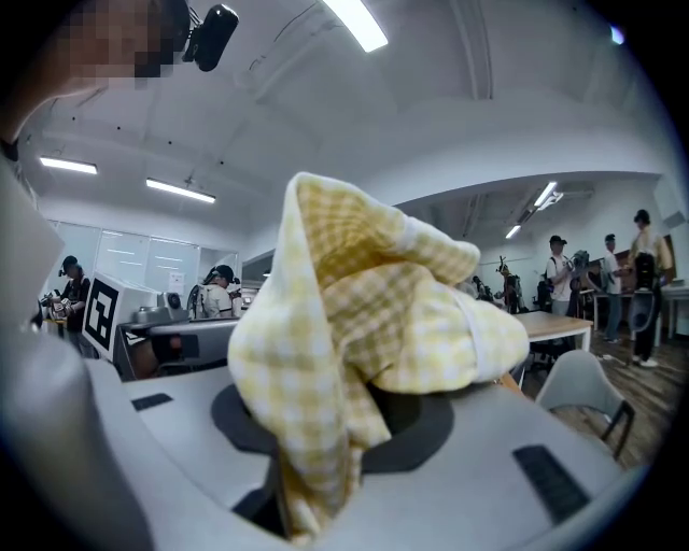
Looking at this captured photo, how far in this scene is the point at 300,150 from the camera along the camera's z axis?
7.733ft

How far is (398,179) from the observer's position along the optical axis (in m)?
1.669

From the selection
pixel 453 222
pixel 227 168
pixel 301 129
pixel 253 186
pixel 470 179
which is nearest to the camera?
pixel 470 179

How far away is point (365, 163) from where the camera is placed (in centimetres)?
195.1

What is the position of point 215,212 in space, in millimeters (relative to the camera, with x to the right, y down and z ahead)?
(-2829, -1409, 3038)

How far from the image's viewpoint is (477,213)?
3.498 m

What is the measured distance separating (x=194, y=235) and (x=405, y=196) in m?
3.943

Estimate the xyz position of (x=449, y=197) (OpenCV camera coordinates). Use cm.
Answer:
(114.3, -81.0, 143.1)

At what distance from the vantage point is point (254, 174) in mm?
2729

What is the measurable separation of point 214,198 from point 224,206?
1.223 m

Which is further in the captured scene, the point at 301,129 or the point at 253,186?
the point at 253,186

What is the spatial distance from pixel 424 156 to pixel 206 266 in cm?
444.3

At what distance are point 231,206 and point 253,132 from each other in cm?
200.0

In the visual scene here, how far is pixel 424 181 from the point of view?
4.887 ft

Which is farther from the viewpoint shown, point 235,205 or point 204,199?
point 235,205

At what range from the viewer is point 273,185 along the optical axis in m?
3.197

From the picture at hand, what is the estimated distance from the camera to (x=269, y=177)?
2865 mm
